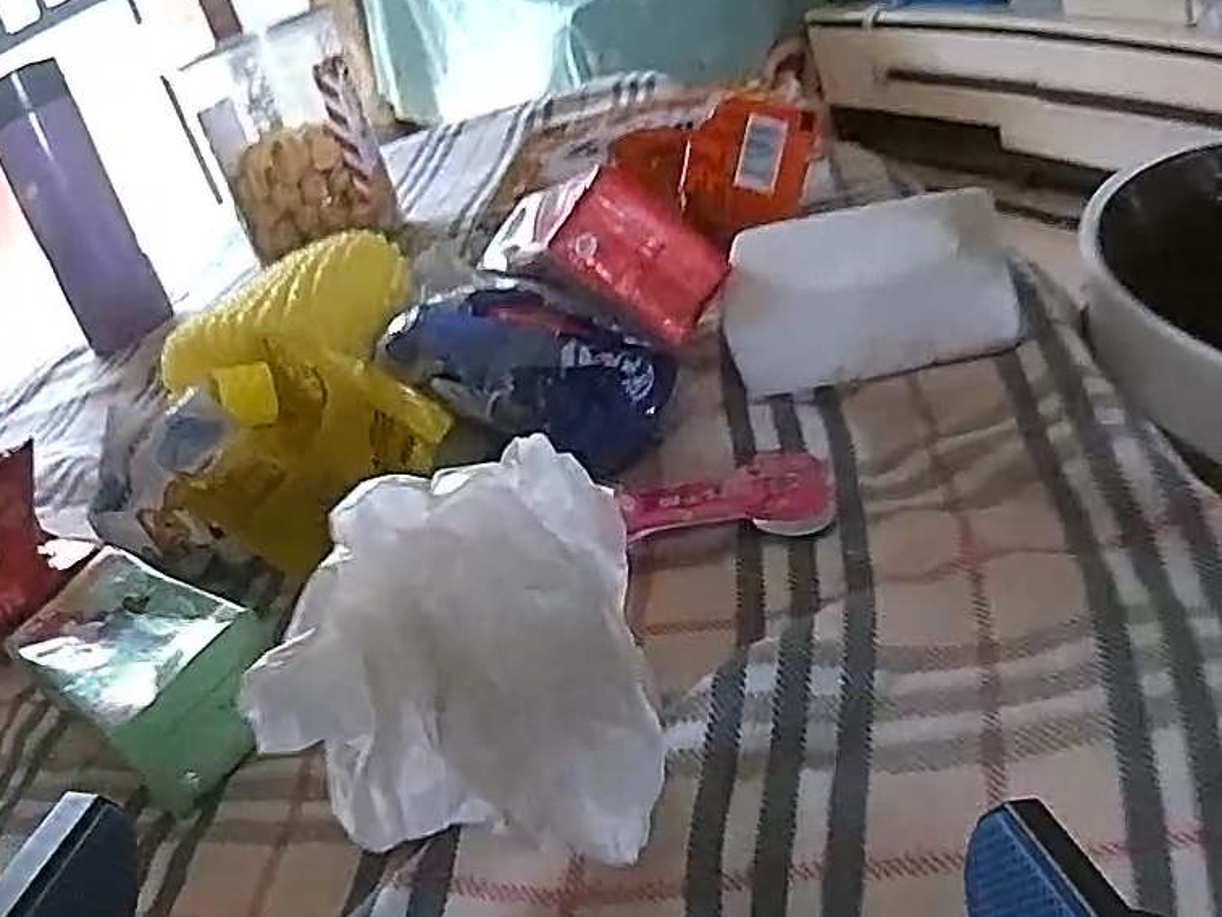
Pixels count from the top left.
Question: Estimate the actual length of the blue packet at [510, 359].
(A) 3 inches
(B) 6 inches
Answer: A

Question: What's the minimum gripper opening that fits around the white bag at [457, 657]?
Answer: 3 inches

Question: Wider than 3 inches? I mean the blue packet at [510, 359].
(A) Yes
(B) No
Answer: B

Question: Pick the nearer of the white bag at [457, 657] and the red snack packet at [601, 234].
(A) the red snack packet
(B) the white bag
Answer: B

